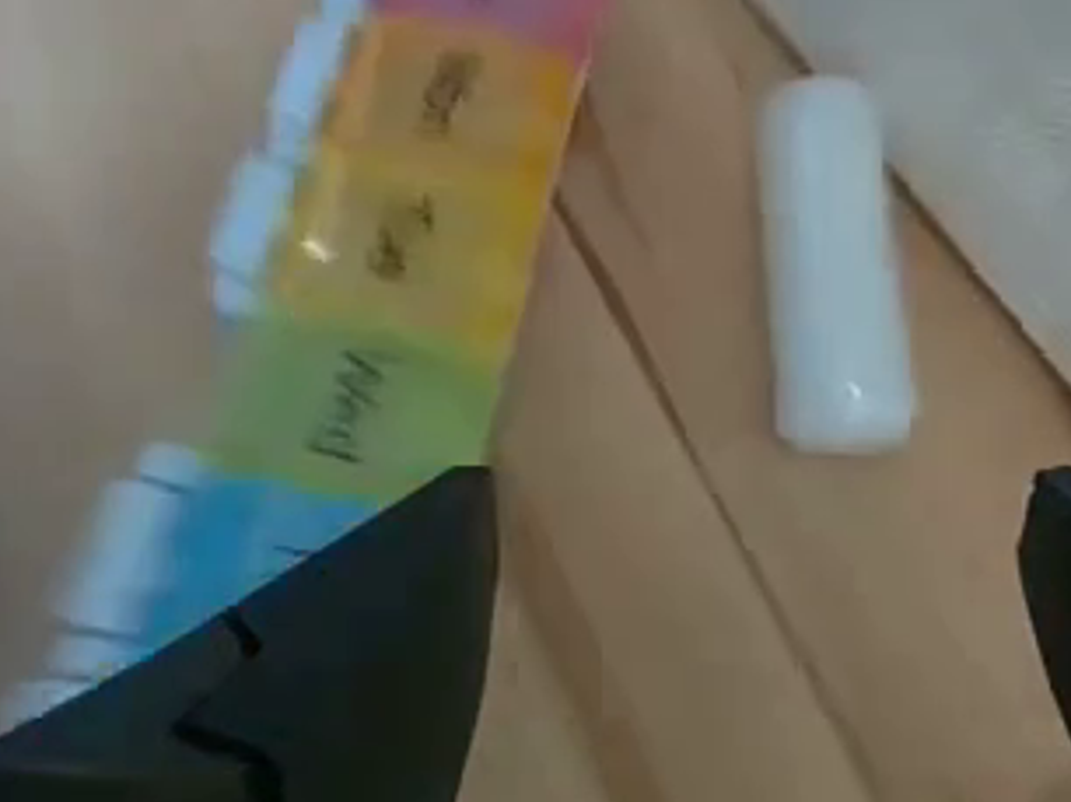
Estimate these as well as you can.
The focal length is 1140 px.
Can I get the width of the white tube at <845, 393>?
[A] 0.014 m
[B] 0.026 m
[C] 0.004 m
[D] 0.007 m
[B]
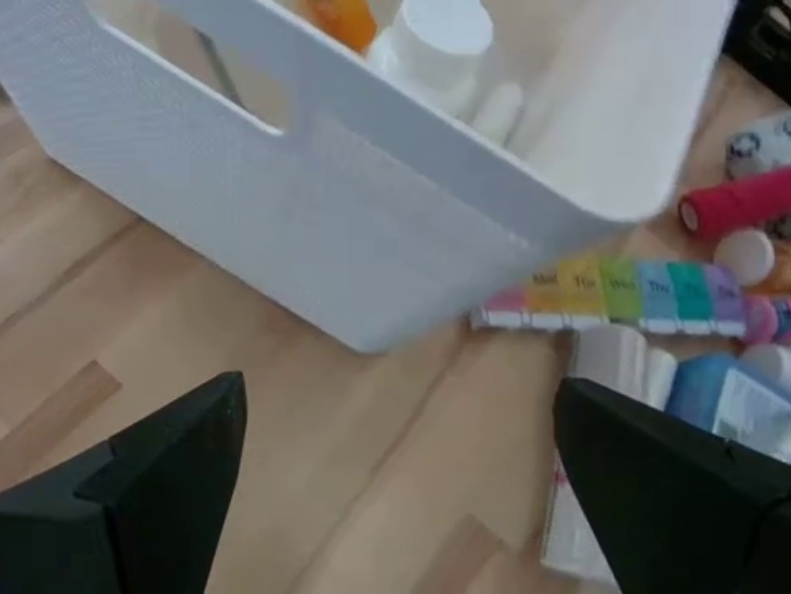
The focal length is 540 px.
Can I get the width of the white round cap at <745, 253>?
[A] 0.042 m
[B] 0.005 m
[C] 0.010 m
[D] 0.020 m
[A]
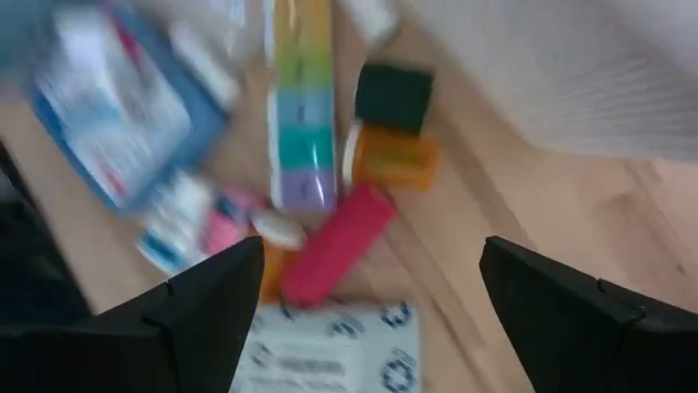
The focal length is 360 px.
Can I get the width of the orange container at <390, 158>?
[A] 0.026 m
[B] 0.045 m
[B]
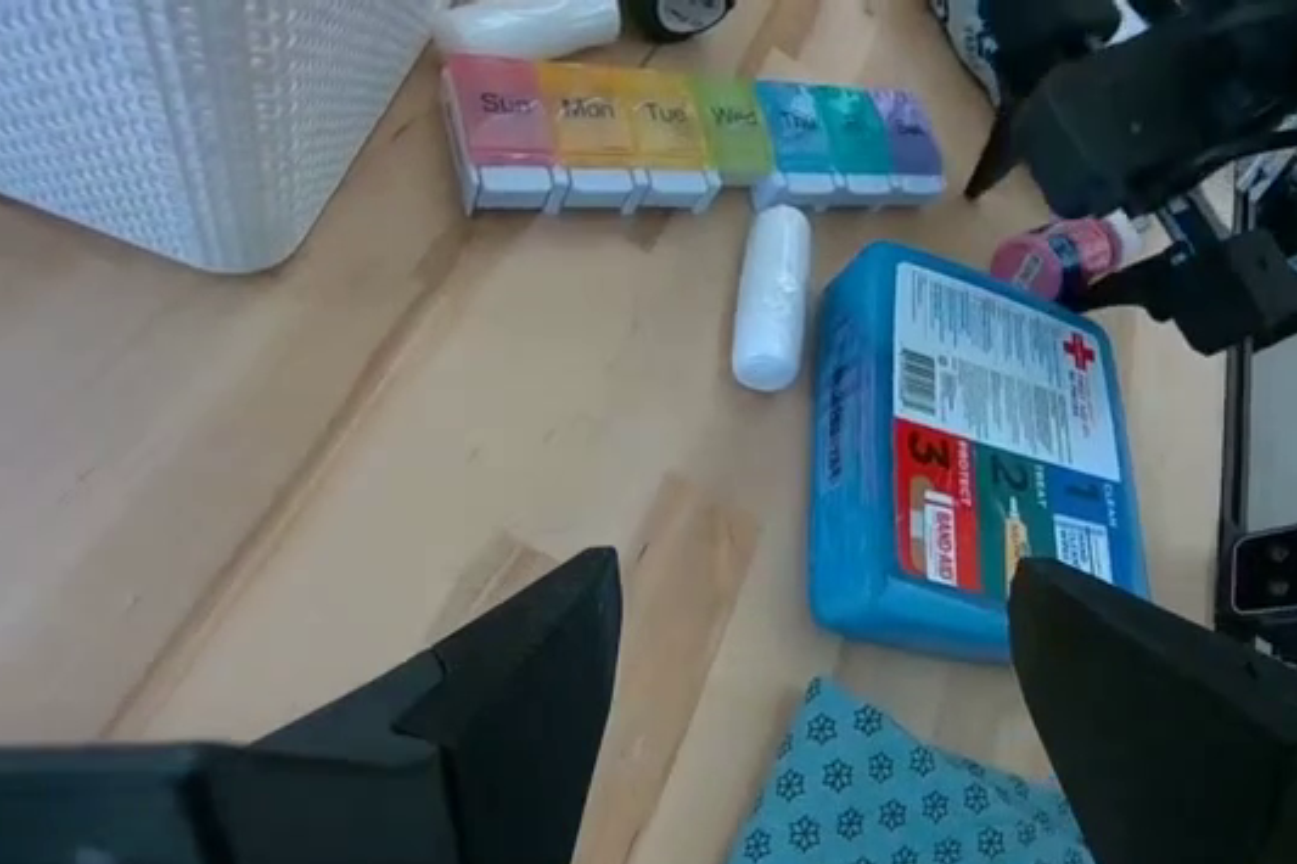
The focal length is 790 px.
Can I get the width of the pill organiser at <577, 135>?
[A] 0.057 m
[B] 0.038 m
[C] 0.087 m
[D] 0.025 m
[A]
